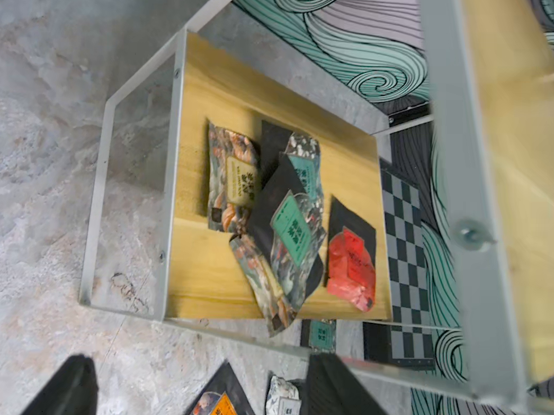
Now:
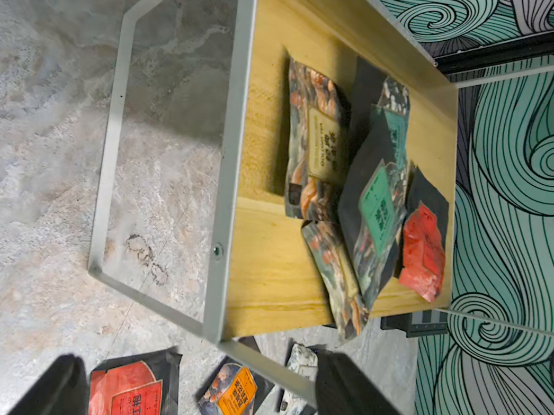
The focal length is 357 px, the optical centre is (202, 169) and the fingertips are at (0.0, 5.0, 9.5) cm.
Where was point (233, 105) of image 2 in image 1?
[170, 157]
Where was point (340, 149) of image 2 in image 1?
[256, 184]
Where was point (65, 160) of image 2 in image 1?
[60, 213]
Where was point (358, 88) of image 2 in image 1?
[266, 141]
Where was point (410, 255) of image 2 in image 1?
[335, 268]
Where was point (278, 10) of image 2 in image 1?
[200, 94]
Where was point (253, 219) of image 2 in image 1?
[187, 233]
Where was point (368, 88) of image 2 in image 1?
[275, 140]
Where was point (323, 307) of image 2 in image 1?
[253, 304]
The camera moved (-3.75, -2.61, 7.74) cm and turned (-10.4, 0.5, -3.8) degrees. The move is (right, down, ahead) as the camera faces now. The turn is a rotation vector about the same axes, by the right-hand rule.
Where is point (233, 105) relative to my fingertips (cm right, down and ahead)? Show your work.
In image 1: (170, 157)
Lens distortion: small
Without the rotation = (170, 157) rotated by (10.4, -0.5, 3.8) degrees = (169, 89)
Shift in x = 169 − 233 = -64 px
Pixels from centre = 169 − 202 = -33 px
Depth = (focal length × move right − pixels from centre × move ahead) / shift = (357 × (-3.75) − (-33) × 7.74) / (-64) = (-1338.75 − (-255.42)) / (-64) = -1083.33 / (-64) = 16.9 cm
Right of the camera ≈ 1.5 cm
Down from the camera ≈ -2.8 cm
Offset = (right, down, depth) − fingertips = (1.5, -2.8, 16.9) − (0.0, 5.0, 9.5) = (1.5, -7.8, 7.4) cm
Between the fingers? no
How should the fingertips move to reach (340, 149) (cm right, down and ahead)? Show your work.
In image 1: (256, 184)
Lens distortion: small
Without the rotation = (256, 184) rotated by (10.4, -0.5, 3.8) degrees = (254, 122)
Shift in x = 254 − 340 = -86 px
Pixels from centre = 254 − 202 = 52 px
Depth = (focal length × move right − pixels from centre × move ahead) / shift = (357 × (-3.75) − 52 × 7.74) / (-86) = (-1338.75 − 402.48) / (-86) = -1741.23 / (-86) = 20.2 cm
Right of the camera = (x − centre x) × depth / focal length = (340 − 202) × 20.2 / 357 = 7.8 cm
Down from the camera = (y − centre y) × depth / focal length = (149 − 169) × 20.2 / 357 = -1.1 cm
Offset = (right, down, depth) − fingertips = (7.8, -1.1, 20.2) − (0.0, 5.0, 9.5) = (7.8, -6.1, 10.7) cm
Between the fingers? no
